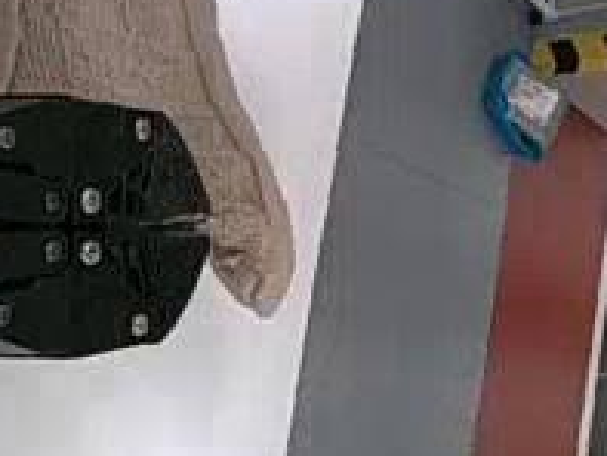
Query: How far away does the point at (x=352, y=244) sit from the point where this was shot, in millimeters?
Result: 1582 mm.
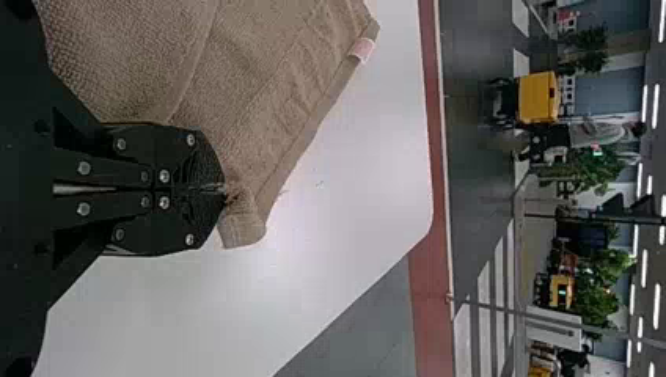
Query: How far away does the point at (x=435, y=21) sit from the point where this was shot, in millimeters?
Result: 2782 mm.
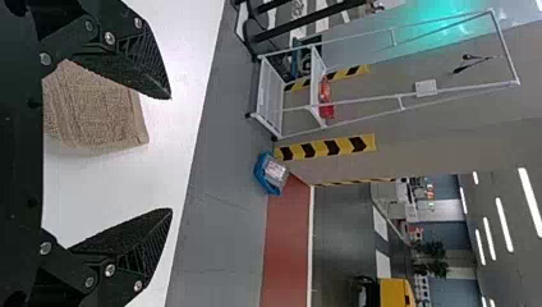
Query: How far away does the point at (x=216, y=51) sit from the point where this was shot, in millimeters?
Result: 1783 mm.
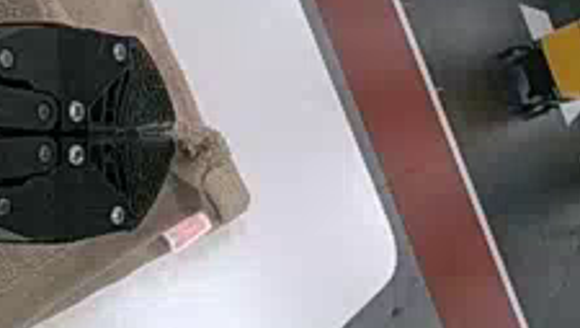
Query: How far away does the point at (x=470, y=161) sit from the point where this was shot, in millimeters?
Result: 3093 mm.
